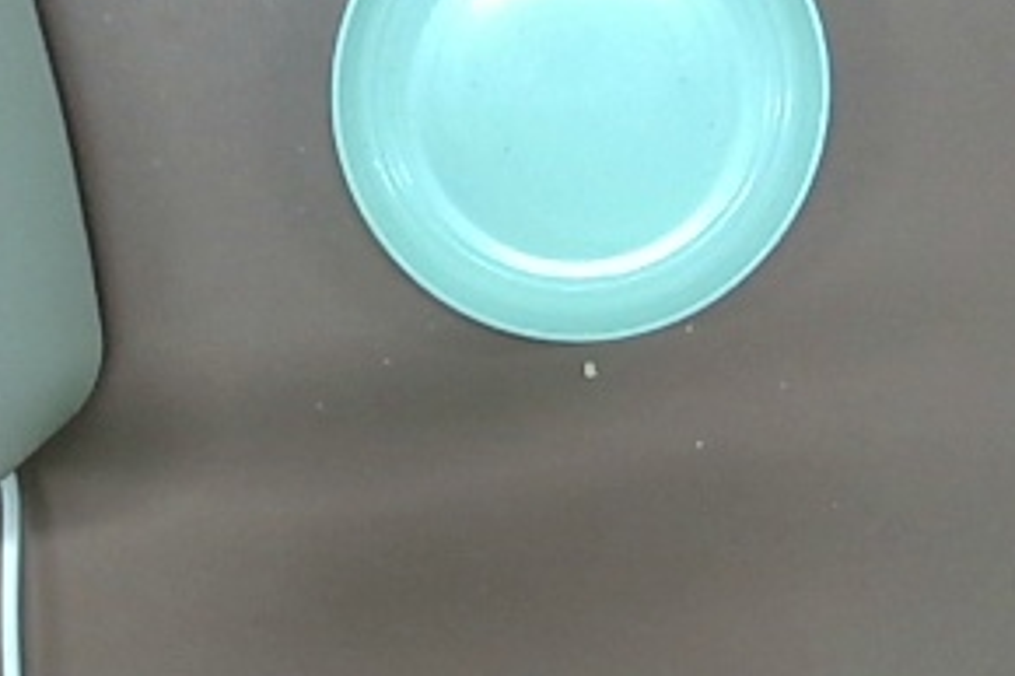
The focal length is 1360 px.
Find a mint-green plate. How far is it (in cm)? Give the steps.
Position in the image: (579, 64)
Edge pixels: (334, 91), (827, 91)
Apparent size = 827 - 334 = 493 px
Actual size: about 19.7 cm
Depth = focal length * actual size / apparent size = 1360 * 19.7 / 493 = 54.3 cm
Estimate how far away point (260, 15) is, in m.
0.558
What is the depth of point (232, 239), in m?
0.572
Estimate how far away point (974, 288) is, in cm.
57.4
